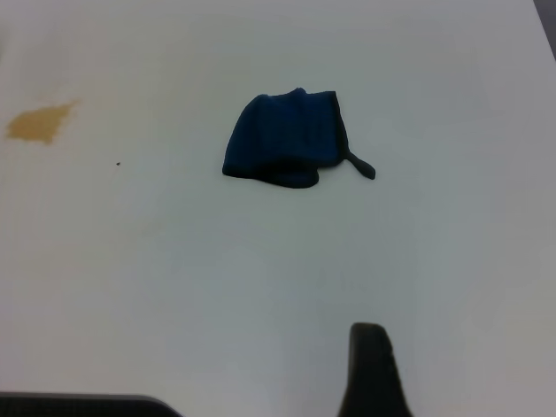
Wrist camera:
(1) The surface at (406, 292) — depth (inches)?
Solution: 20.1 inches.
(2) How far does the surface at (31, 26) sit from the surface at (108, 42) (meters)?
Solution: 0.110 meters.
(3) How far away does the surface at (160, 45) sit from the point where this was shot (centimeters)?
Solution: 69.1 centimeters.
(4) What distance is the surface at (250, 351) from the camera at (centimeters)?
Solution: 47.9 centimeters.
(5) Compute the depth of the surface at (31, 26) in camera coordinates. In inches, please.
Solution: 27.9 inches.
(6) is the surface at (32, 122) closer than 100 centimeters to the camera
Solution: Yes.
